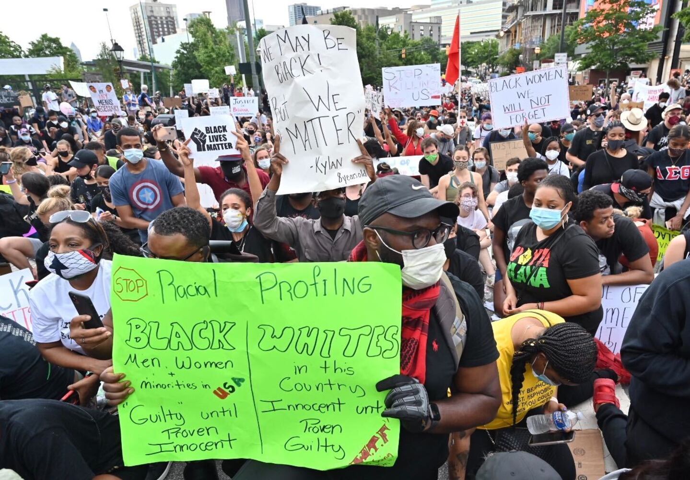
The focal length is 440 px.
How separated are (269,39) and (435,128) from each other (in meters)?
10.0

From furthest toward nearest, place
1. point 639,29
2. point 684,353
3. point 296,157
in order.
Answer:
point 639,29 → point 296,157 → point 684,353

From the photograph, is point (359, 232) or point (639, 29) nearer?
point (359, 232)

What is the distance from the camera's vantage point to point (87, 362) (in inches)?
94.0

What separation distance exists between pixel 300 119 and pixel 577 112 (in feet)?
59.2

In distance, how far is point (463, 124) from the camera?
38.4ft

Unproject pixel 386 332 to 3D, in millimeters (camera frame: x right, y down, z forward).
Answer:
(145, 324, 1535)

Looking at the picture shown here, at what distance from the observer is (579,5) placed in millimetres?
73750

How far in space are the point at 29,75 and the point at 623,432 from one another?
48481mm

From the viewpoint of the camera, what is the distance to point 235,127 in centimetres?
521

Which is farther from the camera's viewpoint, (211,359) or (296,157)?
(296,157)

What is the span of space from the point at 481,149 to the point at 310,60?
4281 mm

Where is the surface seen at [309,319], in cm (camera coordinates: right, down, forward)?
(-13, 29, 160)

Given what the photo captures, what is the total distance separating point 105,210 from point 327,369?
15.4 ft

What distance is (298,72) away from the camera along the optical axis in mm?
2994

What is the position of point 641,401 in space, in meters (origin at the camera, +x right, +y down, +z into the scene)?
(1.41, 0.76, 2.08)

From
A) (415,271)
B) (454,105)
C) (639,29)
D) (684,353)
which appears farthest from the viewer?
(639,29)

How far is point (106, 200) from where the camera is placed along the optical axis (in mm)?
5285

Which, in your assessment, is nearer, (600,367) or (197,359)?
(197,359)

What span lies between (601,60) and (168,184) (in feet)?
122

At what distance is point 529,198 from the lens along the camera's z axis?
3.94 metres

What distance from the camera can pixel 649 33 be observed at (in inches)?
1220

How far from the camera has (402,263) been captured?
5.09ft
